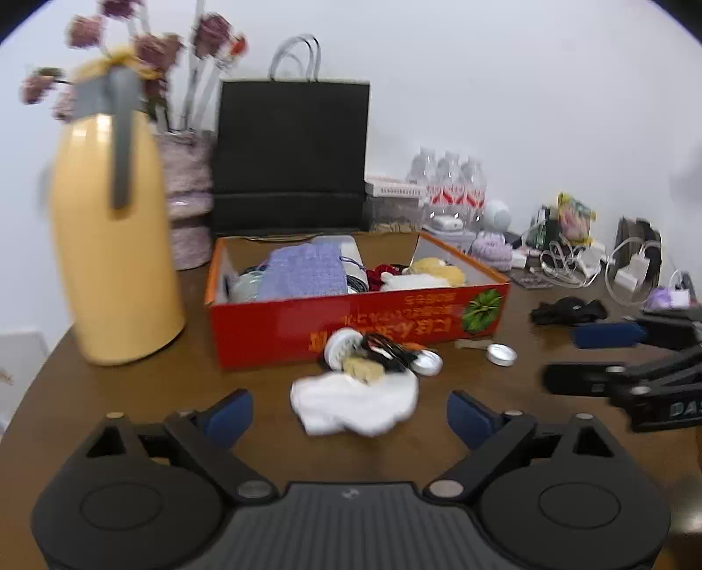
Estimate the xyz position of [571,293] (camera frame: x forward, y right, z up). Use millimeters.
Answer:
(548, 439, 45)

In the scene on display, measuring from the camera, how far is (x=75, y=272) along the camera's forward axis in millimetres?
221

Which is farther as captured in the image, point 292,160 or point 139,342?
point 292,160

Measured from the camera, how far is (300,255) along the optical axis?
1.289 feet

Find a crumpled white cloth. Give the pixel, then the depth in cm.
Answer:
(356, 406), 24.8 cm

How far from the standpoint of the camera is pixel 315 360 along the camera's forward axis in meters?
0.313

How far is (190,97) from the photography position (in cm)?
36.6

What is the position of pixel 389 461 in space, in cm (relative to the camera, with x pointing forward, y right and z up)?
(21.5, 2.6, -10.3)

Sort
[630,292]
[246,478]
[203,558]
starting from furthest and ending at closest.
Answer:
[630,292] → [246,478] → [203,558]

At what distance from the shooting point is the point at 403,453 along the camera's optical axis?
0.221 m

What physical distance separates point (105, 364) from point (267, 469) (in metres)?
0.219

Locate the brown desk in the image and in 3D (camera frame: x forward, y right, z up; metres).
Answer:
(132, 395), at (0.242, -0.201, -0.072)

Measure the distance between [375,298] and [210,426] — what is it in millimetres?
217

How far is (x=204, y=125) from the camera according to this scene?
1.471 ft

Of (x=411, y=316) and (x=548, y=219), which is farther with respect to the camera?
(x=548, y=219)

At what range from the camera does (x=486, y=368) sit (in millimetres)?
321

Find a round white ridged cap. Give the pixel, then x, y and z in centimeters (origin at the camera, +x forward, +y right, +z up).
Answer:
[340,347], at (29.0, -1.1, -2.7)

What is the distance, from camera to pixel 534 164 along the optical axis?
2.301 ft

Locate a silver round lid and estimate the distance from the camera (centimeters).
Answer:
(427, 363), 30.9 centimeters

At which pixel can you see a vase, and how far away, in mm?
(187, 192), 447 mm

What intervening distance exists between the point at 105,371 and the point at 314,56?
620 mm

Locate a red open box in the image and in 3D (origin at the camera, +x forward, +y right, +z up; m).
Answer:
[351,327], at (0.306, -0.001, -0.010)

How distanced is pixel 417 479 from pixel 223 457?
16.9 centimetres
